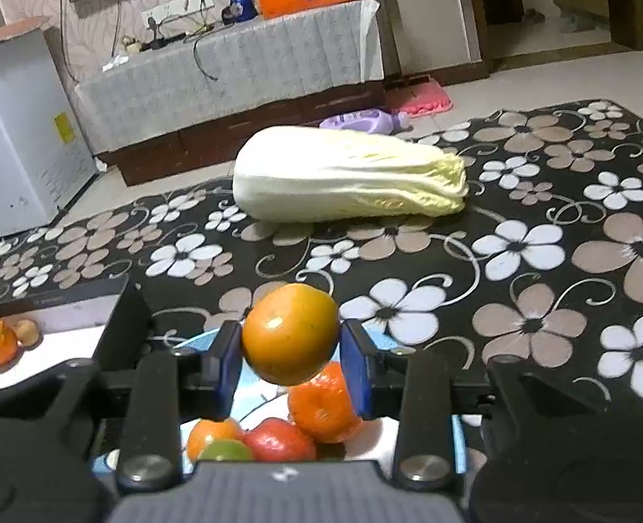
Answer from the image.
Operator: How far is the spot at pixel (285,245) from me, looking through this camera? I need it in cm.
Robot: 41.5
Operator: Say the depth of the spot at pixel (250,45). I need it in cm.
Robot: 158.0
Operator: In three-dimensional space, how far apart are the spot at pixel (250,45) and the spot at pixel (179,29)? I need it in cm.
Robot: 56.4
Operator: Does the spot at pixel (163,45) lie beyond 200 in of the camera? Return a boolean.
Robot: False
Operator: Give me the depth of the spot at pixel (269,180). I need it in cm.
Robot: 39.3
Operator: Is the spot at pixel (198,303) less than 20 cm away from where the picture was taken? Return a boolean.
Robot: False
